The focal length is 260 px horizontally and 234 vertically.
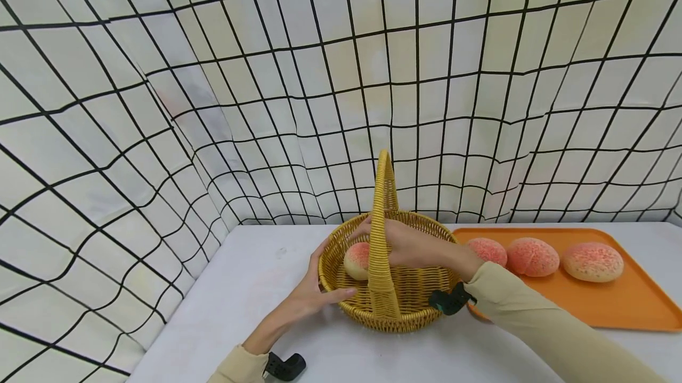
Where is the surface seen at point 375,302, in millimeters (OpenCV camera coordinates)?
(28, 155, 326)

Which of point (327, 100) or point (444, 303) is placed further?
point (327, 100)

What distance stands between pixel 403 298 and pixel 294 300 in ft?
0.64

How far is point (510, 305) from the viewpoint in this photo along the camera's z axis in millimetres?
282

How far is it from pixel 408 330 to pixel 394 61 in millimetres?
489

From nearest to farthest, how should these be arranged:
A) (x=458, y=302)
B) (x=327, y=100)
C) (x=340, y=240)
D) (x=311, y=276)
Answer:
(x=458, y=302) < (x=311, y=276) < (x=327, y=100) < (x=340, y=240)

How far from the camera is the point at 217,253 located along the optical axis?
60.3 centimetres

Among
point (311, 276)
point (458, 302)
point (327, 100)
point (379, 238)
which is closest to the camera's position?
point (379, 238)

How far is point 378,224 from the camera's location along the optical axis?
28.2 cm

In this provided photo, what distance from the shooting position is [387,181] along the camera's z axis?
497 millimetres

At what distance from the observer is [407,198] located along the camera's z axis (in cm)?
63.6

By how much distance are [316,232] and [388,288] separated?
38.1cm

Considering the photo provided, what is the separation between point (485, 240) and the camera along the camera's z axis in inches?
18.56

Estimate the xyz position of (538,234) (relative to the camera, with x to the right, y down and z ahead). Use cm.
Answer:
(39.4, 10.2, 55.2)

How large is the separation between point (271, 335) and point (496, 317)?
29.2 cm

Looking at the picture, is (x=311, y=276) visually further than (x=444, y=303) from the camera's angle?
Yes

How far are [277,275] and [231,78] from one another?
0.43 m

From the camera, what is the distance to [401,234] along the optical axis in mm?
364

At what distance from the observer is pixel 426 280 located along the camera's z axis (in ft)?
1.59

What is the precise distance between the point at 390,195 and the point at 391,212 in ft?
0.15

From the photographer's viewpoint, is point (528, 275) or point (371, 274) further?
point (528, 275)

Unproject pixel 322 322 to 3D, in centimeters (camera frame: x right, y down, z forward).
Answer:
(-5.1, 25.1, 44.5)

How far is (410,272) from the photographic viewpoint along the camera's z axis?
505mm
